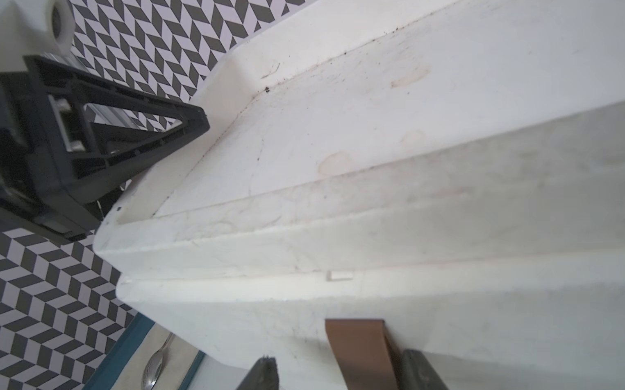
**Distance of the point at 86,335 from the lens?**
Its depth is about 51.2 cm.

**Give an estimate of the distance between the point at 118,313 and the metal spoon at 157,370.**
Roughly 26.1 cm.

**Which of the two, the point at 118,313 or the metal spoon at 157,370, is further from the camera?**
Probably the point at 118,313.

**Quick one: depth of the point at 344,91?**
Maybe 15.6 cm.

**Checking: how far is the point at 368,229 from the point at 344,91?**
Estimated: 10.9 cm.

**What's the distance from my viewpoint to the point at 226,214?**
Approximately 9.4 cm.

